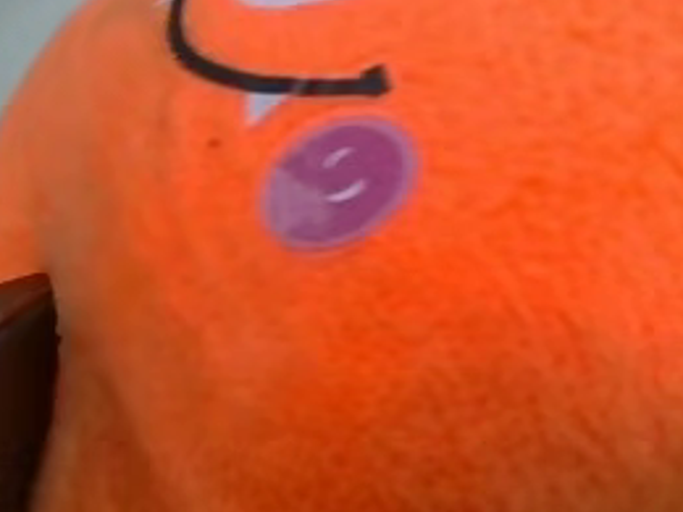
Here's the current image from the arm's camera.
Input: I want to know how far the surface at <655, 505> is from the surface at <103, 282>. No need to be exact. Tell me briefly.
Output: Around 4 centimeters.
Input: how far is it the surface at <616, 51> to the surface at <503, 494>
No need to be exact. Tell me briefly.
Output: Straight line: 3 centimeters.
Input: Depth estimate for the surface at <616, 51>, please. No need to be exact. Tell me briefly.
Output: It's roughly 7 centimeters from the lens.
Input: how far is the surface at <642, 72> from the surface at <269, 395> in real life
No need to be exact. Tell me briefly.
Output: About 3 centimeters apart.
Input: Range to the surface at <629, 187>? No need to be exact. Tell me briefly.
Output: It's roughly 7 centimeters from the lens.
